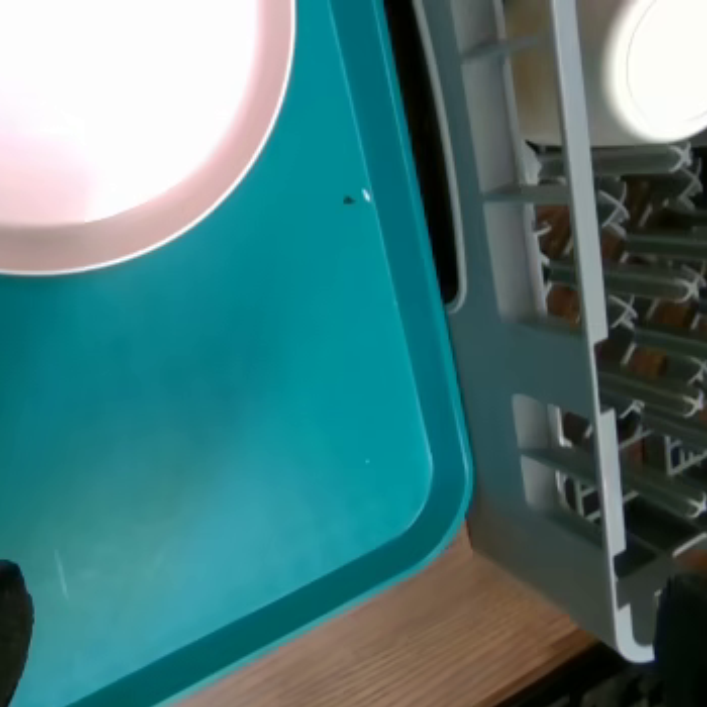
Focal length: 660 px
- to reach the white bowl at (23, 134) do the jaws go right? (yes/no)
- no
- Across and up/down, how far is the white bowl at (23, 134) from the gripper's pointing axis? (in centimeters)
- left 11.4 centimeters, then up 4.4 centimeters
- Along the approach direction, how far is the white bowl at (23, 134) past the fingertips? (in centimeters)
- 17.3 centimeters
